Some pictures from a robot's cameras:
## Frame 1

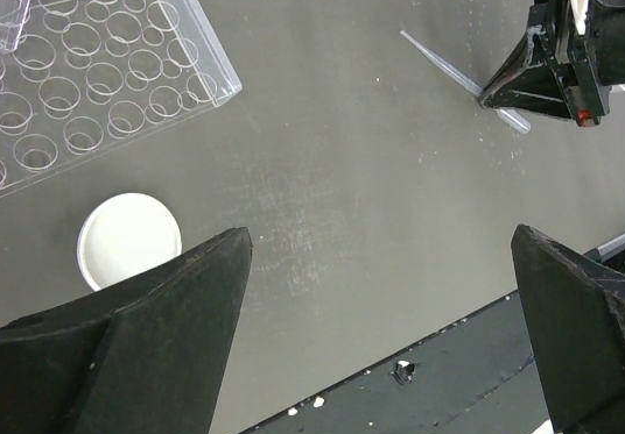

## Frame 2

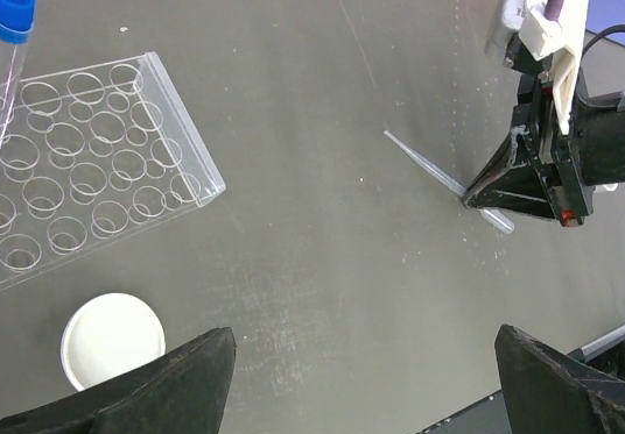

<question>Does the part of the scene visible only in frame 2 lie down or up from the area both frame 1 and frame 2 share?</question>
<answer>up</answer>
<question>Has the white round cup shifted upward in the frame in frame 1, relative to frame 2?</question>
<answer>yes</answer>
